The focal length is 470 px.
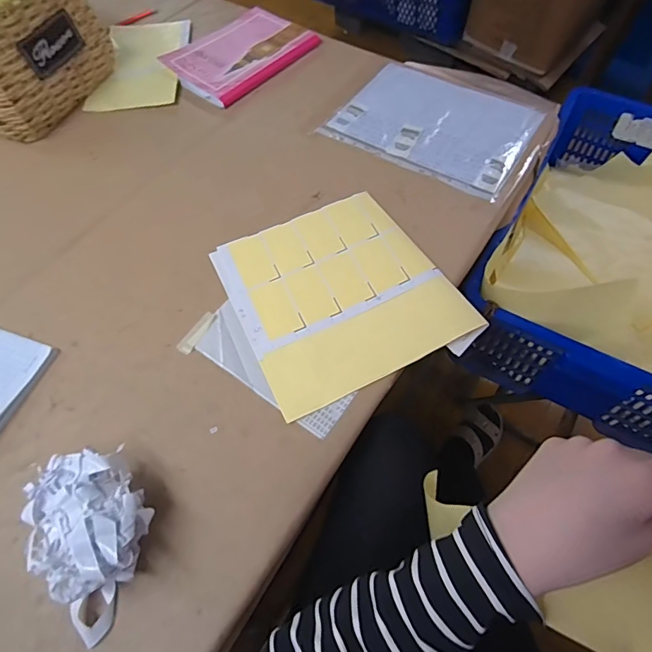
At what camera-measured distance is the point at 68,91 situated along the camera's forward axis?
744 mm

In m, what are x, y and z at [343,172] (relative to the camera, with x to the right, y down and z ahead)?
(0.028, -0.231, 0.691)

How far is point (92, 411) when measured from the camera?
53.2 cm

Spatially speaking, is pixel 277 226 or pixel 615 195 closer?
pixel 277 226

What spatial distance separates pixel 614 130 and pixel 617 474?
93.1cm

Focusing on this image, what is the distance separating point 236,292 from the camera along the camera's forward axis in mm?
598

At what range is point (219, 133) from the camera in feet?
2.387

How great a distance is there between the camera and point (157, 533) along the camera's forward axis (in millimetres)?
462

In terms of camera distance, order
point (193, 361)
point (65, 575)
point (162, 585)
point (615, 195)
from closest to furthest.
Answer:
point (65, 575), point (162, 585), point (193, 361), point (615, 195)

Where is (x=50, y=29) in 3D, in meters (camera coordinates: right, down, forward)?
(-0.408, -0.439, 0.691)

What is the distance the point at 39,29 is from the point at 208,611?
793 mm

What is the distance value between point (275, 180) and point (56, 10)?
16.24 inches

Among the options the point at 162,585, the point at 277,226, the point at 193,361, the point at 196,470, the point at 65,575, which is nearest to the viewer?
the point at 65,575

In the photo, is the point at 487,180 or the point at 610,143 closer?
the point at 487,180

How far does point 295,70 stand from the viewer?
797mm

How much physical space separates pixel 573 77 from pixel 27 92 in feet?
6.277

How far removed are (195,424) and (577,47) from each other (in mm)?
2029

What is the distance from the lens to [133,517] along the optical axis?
417 millimetres

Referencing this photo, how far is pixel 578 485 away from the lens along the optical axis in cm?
26.0

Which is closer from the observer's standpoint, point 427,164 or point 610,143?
point 427,164

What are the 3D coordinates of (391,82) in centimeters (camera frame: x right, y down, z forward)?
(11.3, -41.8, 78.2)

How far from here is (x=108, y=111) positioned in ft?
2.533

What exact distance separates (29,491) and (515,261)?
792mm
